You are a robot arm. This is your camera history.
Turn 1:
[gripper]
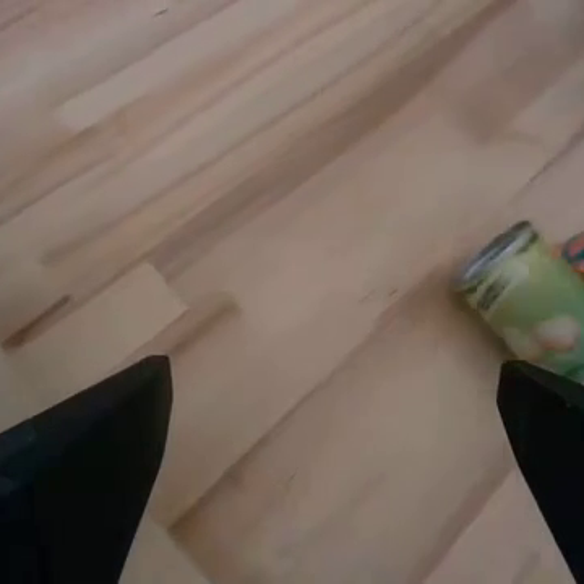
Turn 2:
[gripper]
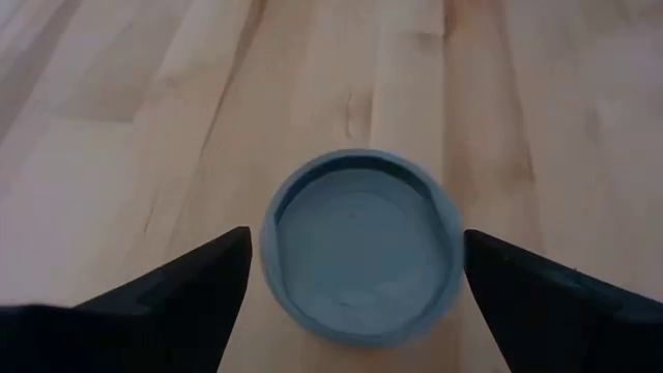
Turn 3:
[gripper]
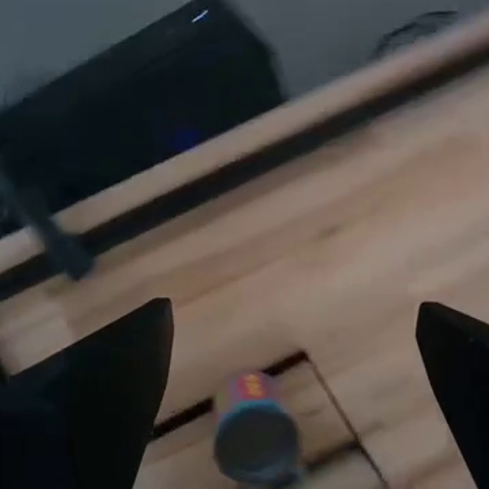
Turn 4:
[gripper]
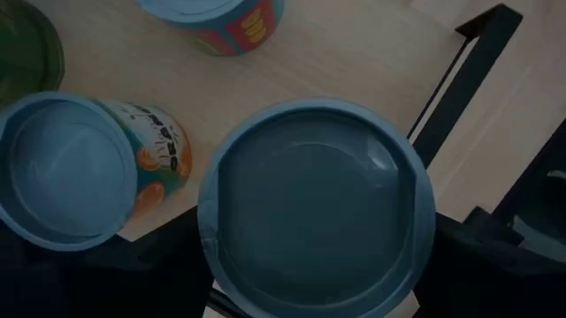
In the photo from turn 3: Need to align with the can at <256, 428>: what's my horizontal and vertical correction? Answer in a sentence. The in-plane displacement between the gripper axis and the can at <256, 428> amounts to 1 inch left and 7 inches down.
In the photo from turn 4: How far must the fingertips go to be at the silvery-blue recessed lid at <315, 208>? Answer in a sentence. The separation between the fingertips and the silvery-blue recessed lid at <315, 208> measures 1 inch.
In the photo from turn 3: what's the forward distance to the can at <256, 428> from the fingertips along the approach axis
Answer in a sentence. The gripper's remaining advance to be level with the can at <256, 428> is 6 inches.
